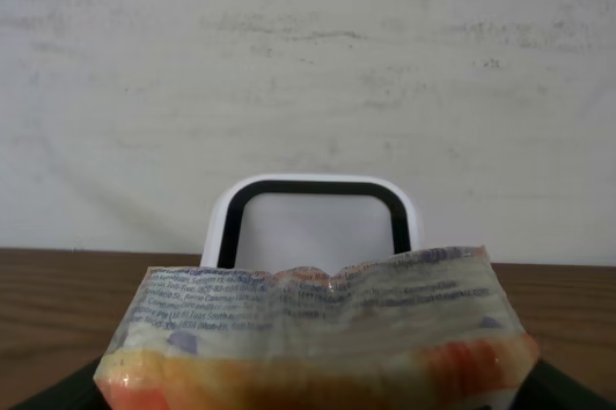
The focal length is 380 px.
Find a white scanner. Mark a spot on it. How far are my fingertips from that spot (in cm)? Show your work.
Where the fingertips would meet: at (314, 335), depth ≈ 9.5 cm
White scanner: at (314, 219), depth ≈ 15.2 cm
Forward = object depth - fingertip depth = 15.2 - 9.5 = 5.7 cm
Right of the fingertips ≈ -0.1 cm
Down from the fingertips ≈ -2.7 cm
Distance = √(forward² + right² + down²) = √(5.7² + (-0.1)² + (-2.7)²) = 6.3 cm
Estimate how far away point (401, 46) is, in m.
0.170
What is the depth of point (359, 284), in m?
0.076
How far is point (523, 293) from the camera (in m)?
0.230
